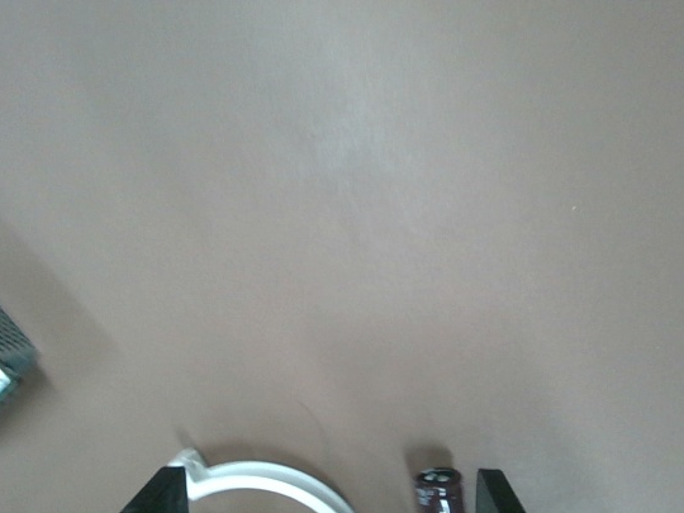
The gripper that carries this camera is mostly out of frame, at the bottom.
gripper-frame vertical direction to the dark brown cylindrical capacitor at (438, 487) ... down
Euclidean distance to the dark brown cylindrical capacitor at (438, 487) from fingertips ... 15.0 centimeters
